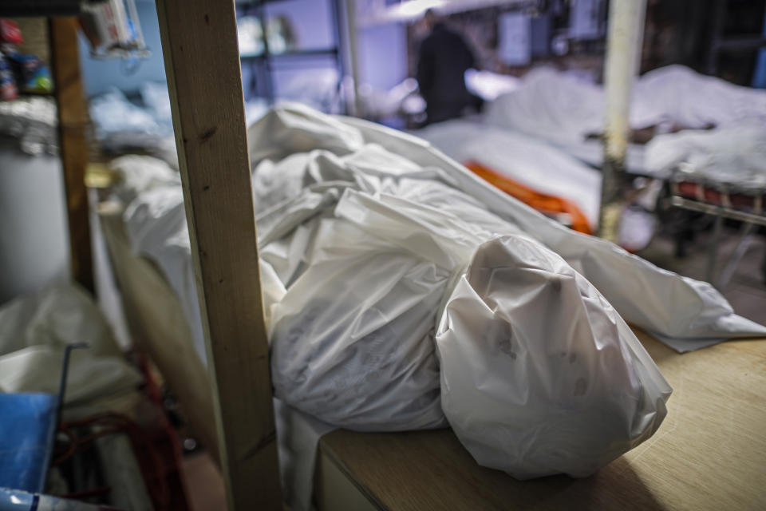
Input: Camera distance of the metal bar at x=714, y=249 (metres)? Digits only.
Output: 3.05
